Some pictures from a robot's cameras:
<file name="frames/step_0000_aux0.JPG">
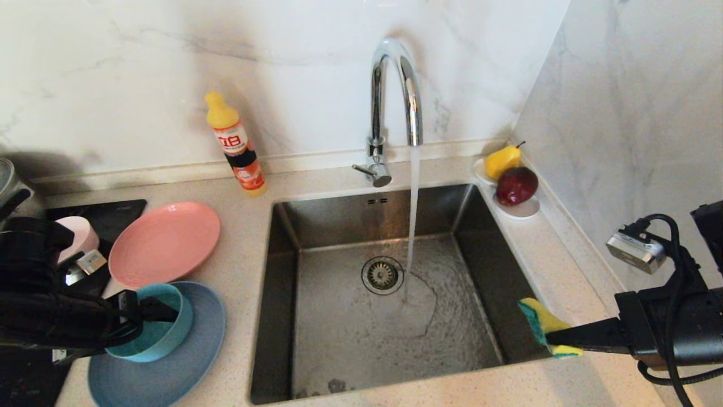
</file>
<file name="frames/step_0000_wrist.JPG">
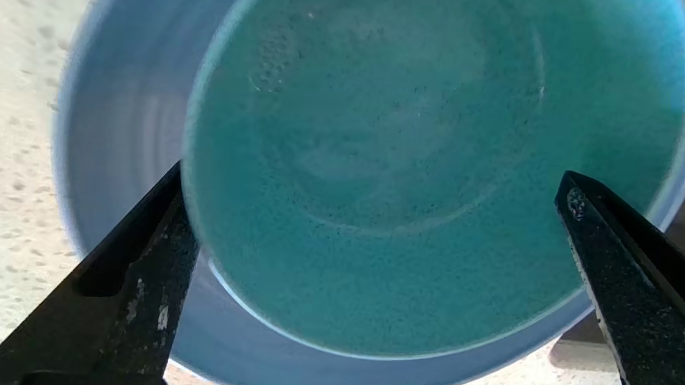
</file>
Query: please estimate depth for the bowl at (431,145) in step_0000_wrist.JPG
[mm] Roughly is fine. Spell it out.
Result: one hundred fifty-nine millimetres
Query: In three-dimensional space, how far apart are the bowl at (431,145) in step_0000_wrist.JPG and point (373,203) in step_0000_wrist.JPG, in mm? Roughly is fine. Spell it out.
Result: twenty-nine millimetres
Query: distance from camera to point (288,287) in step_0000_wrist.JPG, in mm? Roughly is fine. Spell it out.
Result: one hundred thirty-eight millimetres
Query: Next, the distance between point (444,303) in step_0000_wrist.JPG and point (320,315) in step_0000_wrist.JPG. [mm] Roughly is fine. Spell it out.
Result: forty-four millimetres
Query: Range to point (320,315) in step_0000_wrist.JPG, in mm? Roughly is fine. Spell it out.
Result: one hundred forty-two millimetres
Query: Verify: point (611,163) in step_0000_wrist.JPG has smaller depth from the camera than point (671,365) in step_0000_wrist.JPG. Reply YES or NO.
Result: NO
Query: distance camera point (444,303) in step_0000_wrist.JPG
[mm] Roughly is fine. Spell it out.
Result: one hundred fifty-five millimetres
